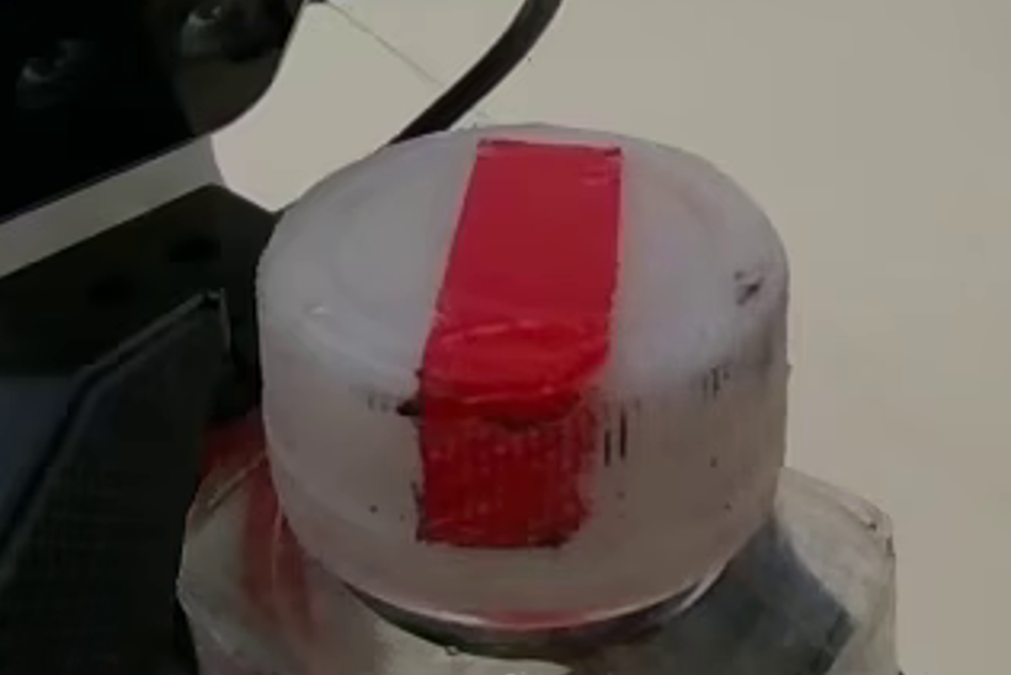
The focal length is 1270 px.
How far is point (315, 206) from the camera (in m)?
0.11
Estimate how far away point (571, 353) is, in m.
0.08
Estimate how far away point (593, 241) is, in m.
0.09
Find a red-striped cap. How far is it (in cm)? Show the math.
Pixel: (523, 321)
Edges: (267, 377), (785, 377)
Apparent size = 785 − 267 = 518 px
True size ≈ 3.8 cm
Depth = focal length × true size / apparent size = 1270 × 3.8 / 518 = 9.3 cm
